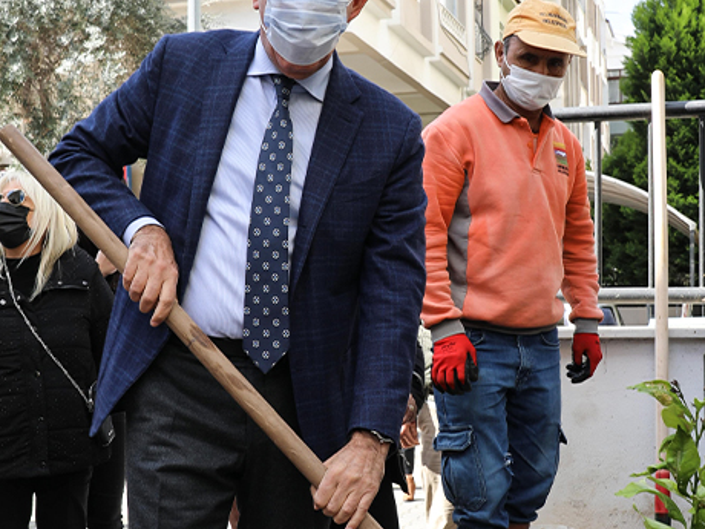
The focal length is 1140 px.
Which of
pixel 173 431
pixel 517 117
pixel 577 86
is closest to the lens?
pixel 173 431

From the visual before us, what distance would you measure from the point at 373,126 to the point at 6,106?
18641mm

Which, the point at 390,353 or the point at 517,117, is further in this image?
the point at 517,117

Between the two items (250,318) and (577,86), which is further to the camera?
(577,86)

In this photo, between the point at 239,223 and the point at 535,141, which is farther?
the point at 535,141

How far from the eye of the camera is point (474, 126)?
13.1 ft

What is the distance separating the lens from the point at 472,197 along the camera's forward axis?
3970 mm

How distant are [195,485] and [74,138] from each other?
0.85 m

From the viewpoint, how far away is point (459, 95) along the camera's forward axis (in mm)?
28768

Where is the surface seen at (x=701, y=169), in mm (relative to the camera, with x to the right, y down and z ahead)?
(1737, -473, 5663)

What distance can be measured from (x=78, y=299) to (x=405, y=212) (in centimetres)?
201

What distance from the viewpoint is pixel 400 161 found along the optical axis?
2711 millimetres

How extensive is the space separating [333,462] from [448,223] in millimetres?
1725

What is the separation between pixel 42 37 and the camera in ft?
66.1

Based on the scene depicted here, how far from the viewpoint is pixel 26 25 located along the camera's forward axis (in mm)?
19862

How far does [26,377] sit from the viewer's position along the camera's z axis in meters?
4.11

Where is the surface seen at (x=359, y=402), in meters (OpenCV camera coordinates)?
(0.02, 0.31, 2.52)

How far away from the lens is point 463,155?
3.96 metres

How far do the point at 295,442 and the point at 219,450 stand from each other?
7.7 inches

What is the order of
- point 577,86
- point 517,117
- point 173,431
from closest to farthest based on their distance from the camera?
point 173,431 → point 517,117 → point 577,86

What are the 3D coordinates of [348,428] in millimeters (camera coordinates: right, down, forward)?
(-9, 371, 2557)

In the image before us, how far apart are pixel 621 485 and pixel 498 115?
1.88m

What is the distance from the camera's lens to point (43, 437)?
13.1ft
